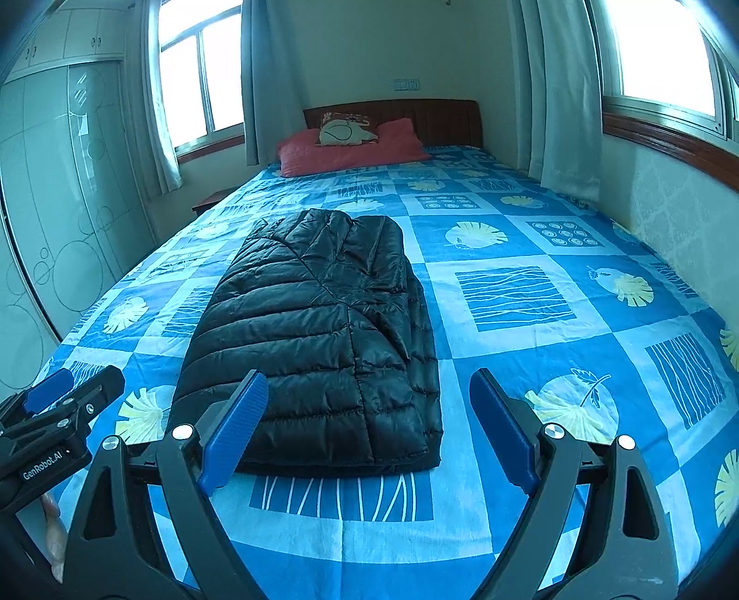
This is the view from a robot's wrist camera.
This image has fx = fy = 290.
- the black quilted puffer jacket at pixel x=319, y=333/the surface at x=505, y=434 closer to camera: surface at x=505, y=434
- the surface at x=468, y=267/the blue patterned sheet at pixel x=530, y=314 closer to camera: blue patterned sheet at pixel x=530, y=314
- the surface at x=533, y=245/the surface at x=220, y=225 closer to camera: surface at x=533, y=245
- the surface at x=598, y=297/the surface at x=338, y=97 closer to camera: surface at x=598, y=297
- the surface at x=220, y=232 depth (cm): 75.4
